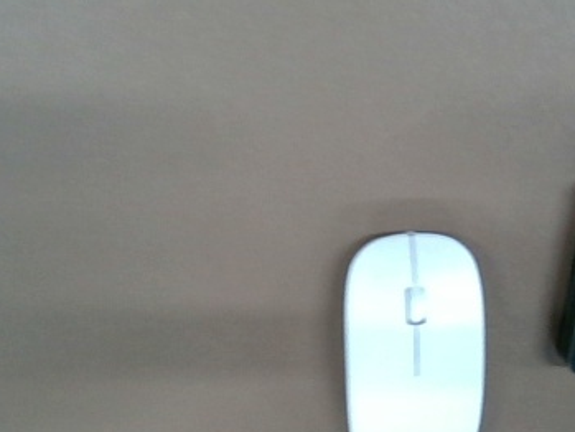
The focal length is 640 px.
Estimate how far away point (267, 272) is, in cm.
27.4
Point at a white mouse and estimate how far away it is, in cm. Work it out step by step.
Location: (412, 286)
Edges: (346, 350), (483, 350)
Size in the image = 483 - 346 = 137 px
Real size ≈ 5.5 cm
Depth = focal length · real size / size in the image = 640 · 5.5 / 137 = 25.7 cm
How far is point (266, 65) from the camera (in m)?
0.247
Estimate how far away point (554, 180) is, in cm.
26.4
